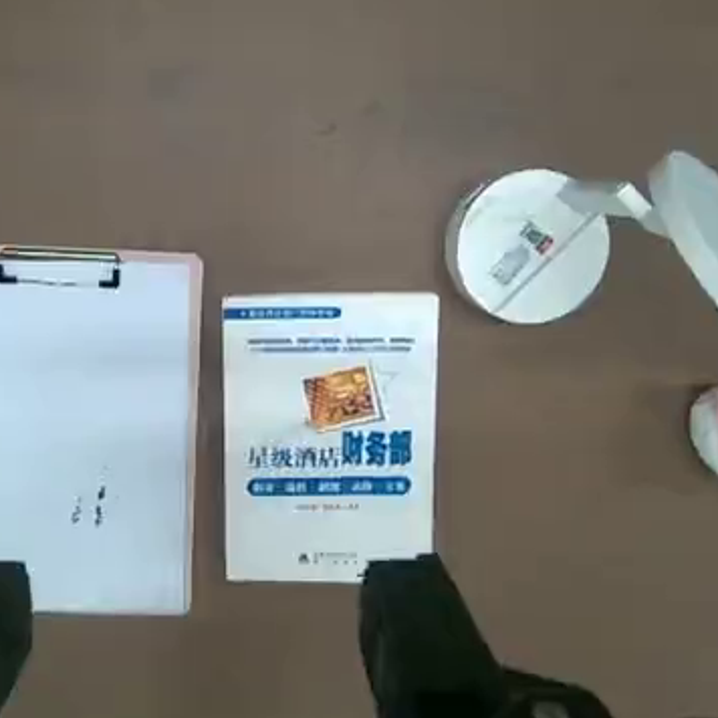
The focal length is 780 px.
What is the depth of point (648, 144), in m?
0.61
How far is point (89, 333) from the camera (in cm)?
62.1
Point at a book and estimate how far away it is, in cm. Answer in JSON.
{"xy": [331, 374], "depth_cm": 62.3}
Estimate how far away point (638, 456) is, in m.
0.66
